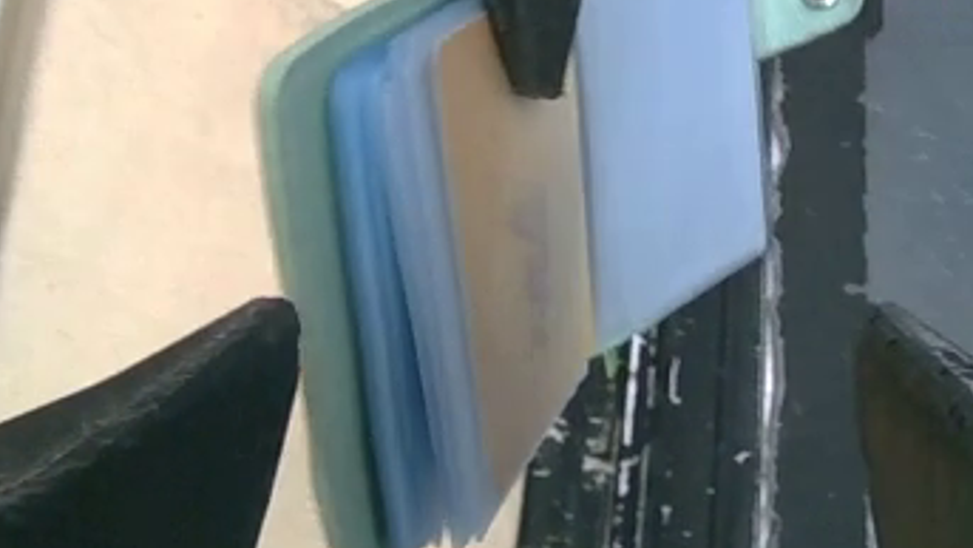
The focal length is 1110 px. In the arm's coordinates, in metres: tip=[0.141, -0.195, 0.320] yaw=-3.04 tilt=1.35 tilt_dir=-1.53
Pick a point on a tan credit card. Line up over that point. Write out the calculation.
Tan credit card: pixel (506, 149)
Spot straight below the gripper: (509, 434)
Error right in the picture ~ -0.007 m
Error up in the picture ~ 0.041 m
Picture right, in the arm's axes = (cos(yaw), sin(yaw)) = (cos(-3.04), sin(-3.04)) = (-0.995, -0.101)
Picture up, in the arm's axes = (-sin(yaw), cos(yaw)) = (0.101, -0.995)
Move = error right * picture right + error up * picture up = -0.007 * (-0.995, -0.101) + 0.041 * (0.101, -0.995) = (0.011, -0.040) m
Goal = tip + move = (0.141, -0.195) + (0.011, -0.040) = (0.152, -0.235) m
Distance to move = sqrt(0.011**2 + (-0.040)**2) = 0.041 m
Lined up already (within 0.02 m)? 0.041 >= 0.02, so no
